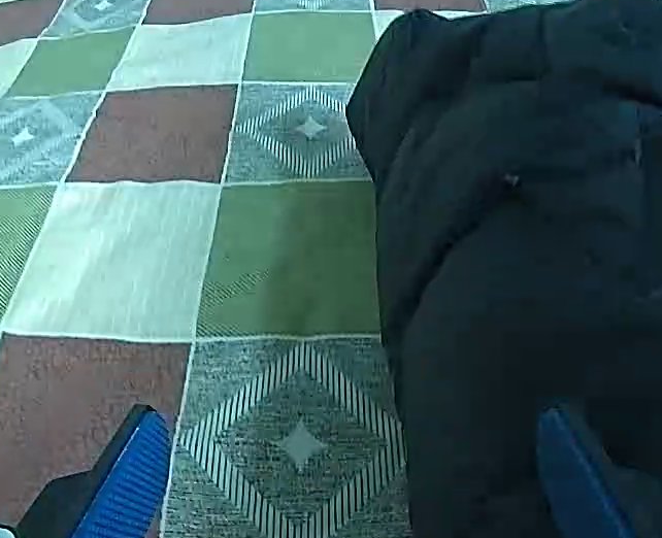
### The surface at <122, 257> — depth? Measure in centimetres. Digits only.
29.8

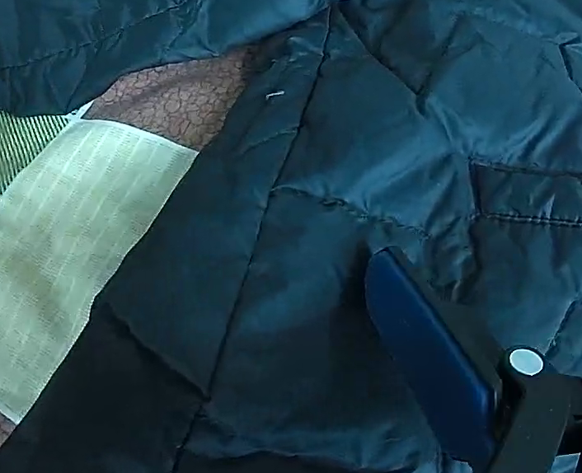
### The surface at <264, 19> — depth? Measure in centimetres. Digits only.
17.3

